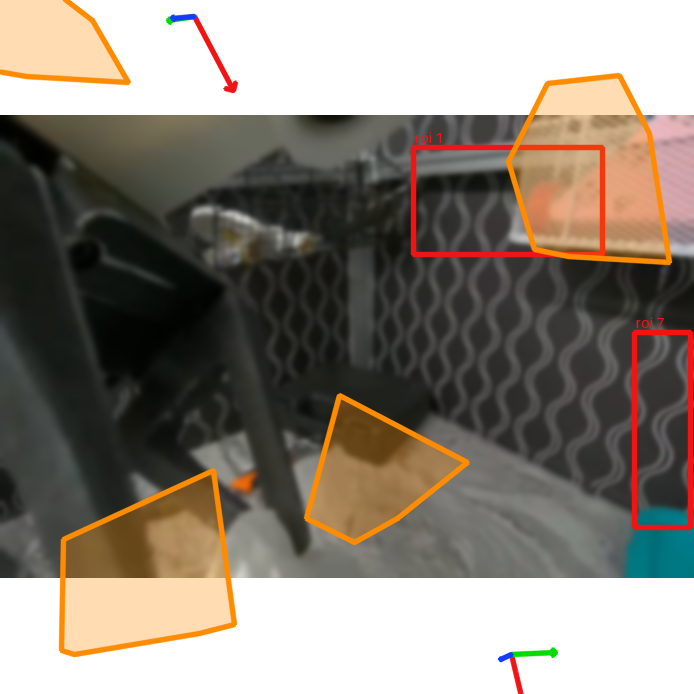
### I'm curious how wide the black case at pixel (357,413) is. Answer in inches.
10 inches

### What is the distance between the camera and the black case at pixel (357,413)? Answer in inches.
25 inches

